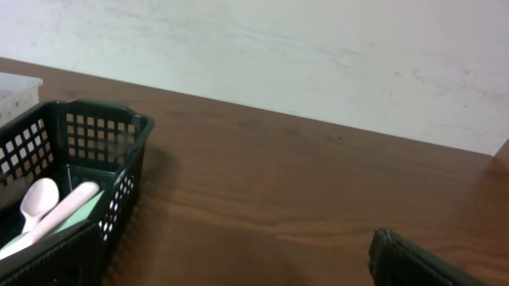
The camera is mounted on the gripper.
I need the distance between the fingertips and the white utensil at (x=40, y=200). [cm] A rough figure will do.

About 28 centimeters.

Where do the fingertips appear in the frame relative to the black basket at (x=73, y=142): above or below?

Below.

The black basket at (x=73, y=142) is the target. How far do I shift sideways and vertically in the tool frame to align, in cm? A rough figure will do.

20 centimeters to the left and 7 centimeters down.

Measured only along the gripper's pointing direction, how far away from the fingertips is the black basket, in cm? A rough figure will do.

About 24 centimeters.

